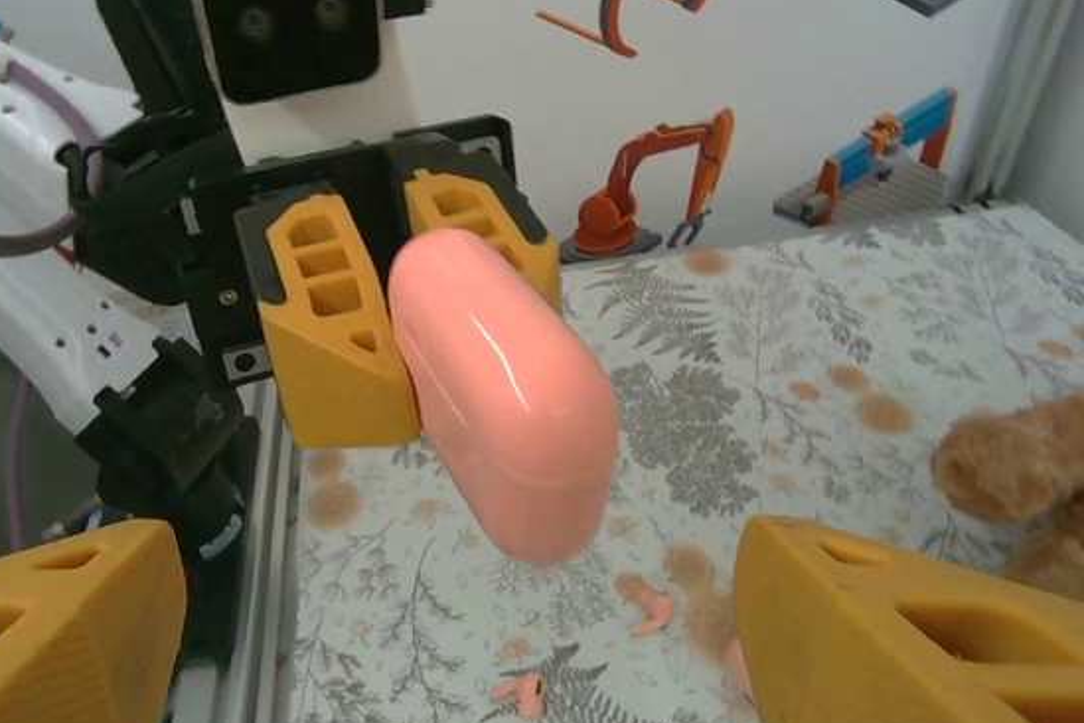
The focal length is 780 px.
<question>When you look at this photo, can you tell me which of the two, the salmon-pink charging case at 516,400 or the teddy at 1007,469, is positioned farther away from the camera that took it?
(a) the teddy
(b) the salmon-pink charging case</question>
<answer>a</answer>
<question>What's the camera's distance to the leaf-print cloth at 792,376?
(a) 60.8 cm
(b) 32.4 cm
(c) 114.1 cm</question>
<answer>a</answer>
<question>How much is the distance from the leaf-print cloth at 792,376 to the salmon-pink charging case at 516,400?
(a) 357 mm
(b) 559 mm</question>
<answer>b</answer>
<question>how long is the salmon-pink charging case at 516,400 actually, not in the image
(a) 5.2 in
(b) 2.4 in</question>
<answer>b</answer>
